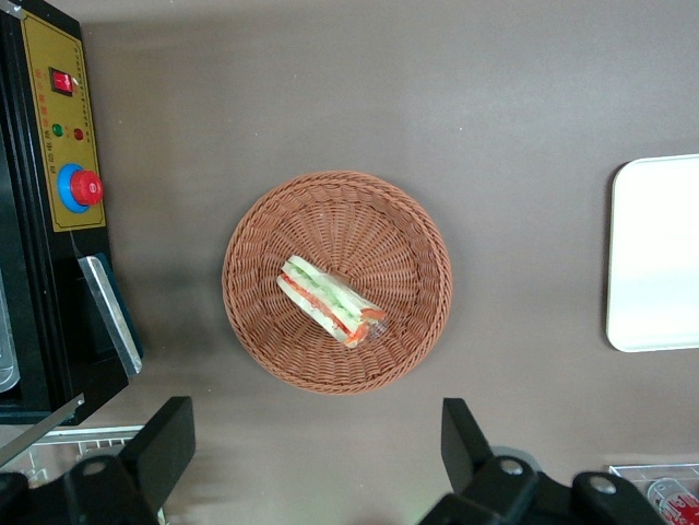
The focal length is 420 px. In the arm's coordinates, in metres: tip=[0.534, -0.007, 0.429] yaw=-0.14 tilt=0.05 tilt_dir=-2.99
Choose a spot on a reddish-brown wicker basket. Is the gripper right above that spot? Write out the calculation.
Reddish-brown wicker basket: at (351, 223)
Going straight down, the gripper lands at: (354, 252)
Offset right in the picture ≈ -0.005 m
Offset up in the picture ≈ 0.038 m
Picture right, in the arm's axes = (cos(yaw), sin(yaw)) = (cos(-0.14), sin(-0.14)) = (0.990, -0.140)
Picture up, in the arm's axes = (-sin(yaw), cos(yaw)) = (0.140, 0.990)
Move = offset right · picture right + offset up · picture up = -0.005 · (0.990, -0.140) + 0.038 · (0.140, 0.990) = (0.000, 0.038) m
Target = tip + move = (0.534, -0.007) + (0.000, 0.038) = (0.534, 0.031) m
Distance to move = √(0.000² + 0.038²) = 0.038 m
Lined up (within 0.02 m)? 0.038 ≥ 0.02, so no
